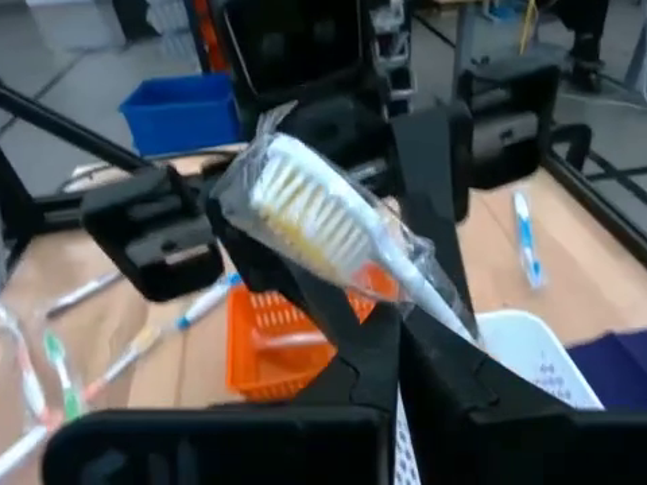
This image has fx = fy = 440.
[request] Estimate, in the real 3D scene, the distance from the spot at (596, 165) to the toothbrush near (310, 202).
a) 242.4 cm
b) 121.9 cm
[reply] a
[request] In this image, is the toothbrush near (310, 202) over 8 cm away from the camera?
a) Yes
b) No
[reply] a
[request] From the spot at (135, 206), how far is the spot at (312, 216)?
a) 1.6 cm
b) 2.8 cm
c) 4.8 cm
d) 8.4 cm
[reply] d
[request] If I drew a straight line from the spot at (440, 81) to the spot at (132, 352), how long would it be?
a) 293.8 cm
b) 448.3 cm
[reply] a
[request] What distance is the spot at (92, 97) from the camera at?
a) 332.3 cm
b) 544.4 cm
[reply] a
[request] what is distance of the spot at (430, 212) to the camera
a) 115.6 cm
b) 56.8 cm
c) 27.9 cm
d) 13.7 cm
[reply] d
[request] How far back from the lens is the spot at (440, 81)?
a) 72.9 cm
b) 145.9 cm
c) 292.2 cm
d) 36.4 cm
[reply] c
